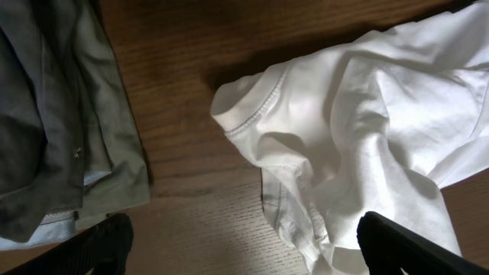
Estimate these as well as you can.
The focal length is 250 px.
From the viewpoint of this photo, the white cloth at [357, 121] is 17 cm away.
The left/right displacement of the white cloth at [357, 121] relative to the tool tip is 8 cm to the right.
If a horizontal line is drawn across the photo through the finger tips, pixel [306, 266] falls below it.
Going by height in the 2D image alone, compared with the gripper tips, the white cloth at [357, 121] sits higher.
